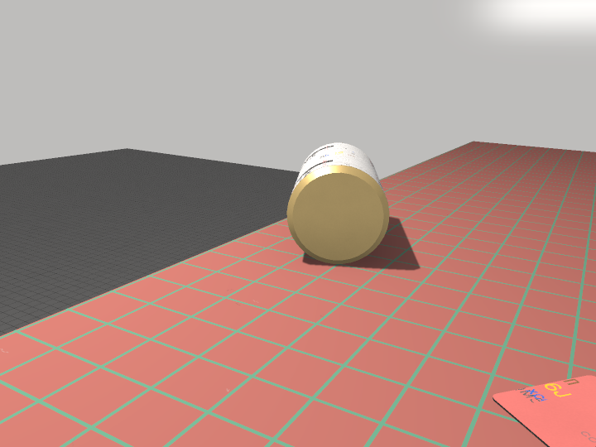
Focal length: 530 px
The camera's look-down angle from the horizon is 16 deg.
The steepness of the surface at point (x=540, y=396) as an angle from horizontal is 0 deg.
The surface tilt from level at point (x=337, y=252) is 90 deg.
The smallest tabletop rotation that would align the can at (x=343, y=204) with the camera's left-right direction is 86 deg.
